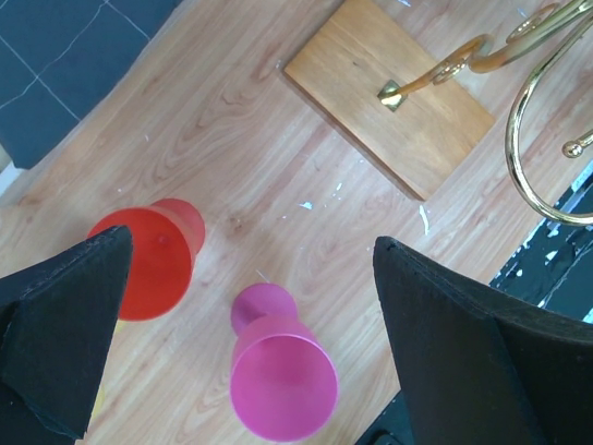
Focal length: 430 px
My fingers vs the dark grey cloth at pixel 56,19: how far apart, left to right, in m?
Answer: left: 0.195
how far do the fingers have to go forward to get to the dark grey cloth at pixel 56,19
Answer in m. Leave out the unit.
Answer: 0.301
